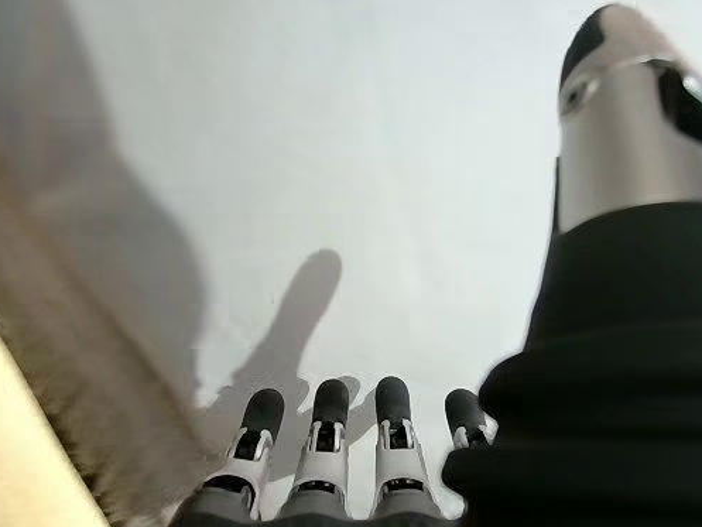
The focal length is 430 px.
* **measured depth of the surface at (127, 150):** 19 cm
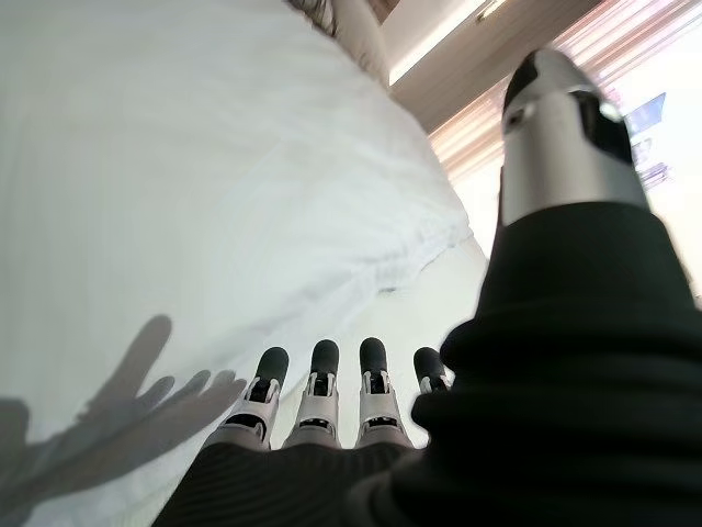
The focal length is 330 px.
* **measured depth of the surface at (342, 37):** 129 cm
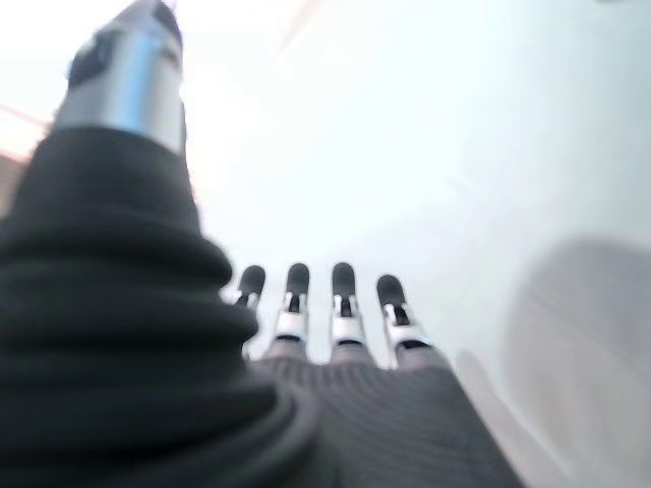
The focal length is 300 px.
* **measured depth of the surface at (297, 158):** 51 cm
